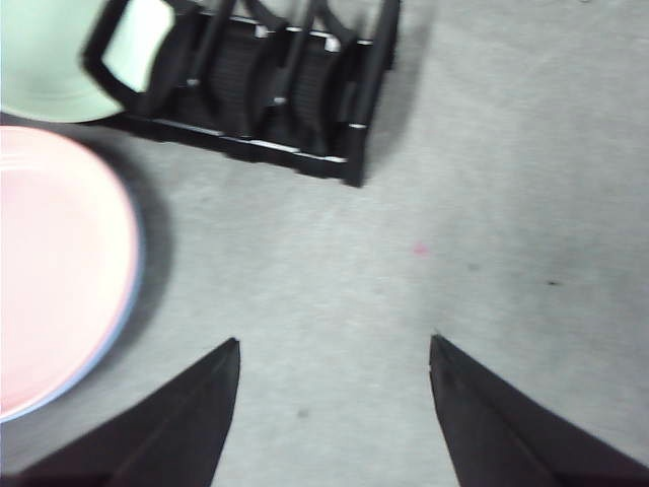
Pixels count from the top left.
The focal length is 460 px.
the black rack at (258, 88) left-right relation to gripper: left
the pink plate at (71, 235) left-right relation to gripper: left
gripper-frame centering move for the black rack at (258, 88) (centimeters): left 5.5 / up 5.5
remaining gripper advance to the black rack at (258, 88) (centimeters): 24.7
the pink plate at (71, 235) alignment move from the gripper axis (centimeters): left 18.5 / down 4.2
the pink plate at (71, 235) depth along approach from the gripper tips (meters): 0.202
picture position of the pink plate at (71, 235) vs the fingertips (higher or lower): higher
